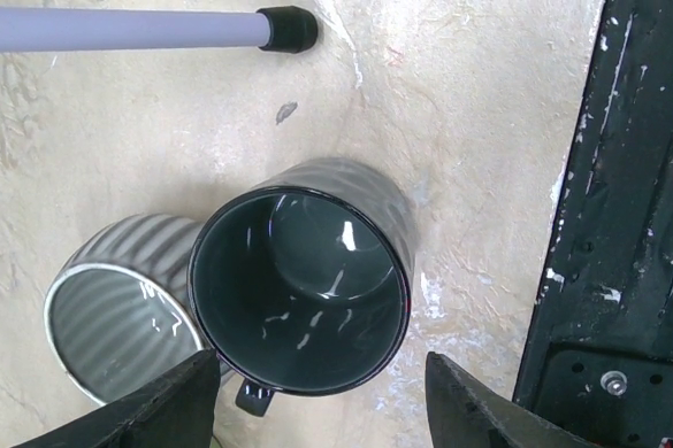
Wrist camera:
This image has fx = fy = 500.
**Looking at a see-through print of this image from the printed side, is the glossy dark mug at column 301, row 287 to the right or left of the striped pale mug at column 112, row 310?**
right

**From which side should air be blown at the striped pale mug at column 112, row 310 to move it away from the photo's middle, right or left?**
right

